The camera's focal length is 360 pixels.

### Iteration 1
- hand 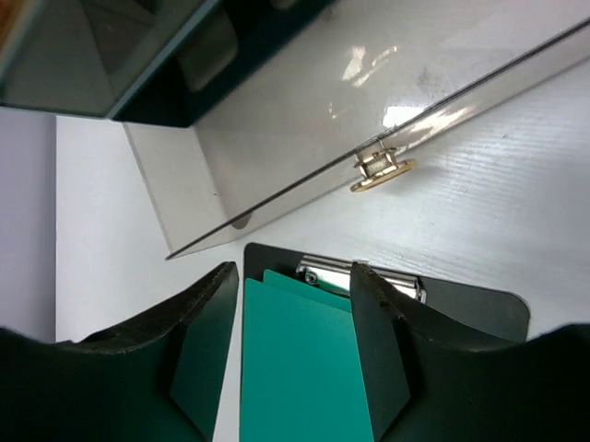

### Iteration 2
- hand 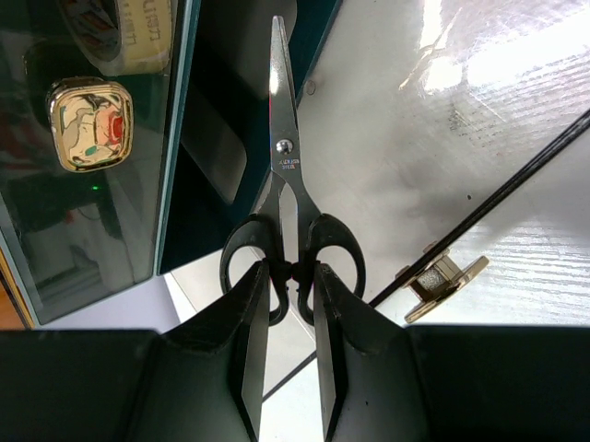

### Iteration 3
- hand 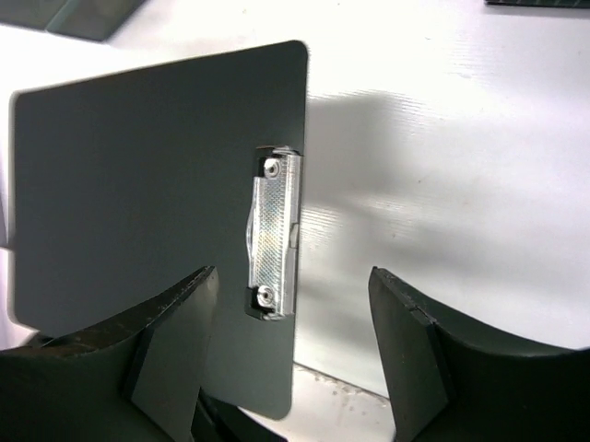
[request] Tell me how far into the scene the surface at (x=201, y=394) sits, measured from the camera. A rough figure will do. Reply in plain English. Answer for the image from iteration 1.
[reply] Looks like 9 cm.
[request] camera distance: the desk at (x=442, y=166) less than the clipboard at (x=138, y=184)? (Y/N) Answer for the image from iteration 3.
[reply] N
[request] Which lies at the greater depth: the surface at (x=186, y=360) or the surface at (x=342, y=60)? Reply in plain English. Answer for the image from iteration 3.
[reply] The surface at (x=342, y=60) is deeper.
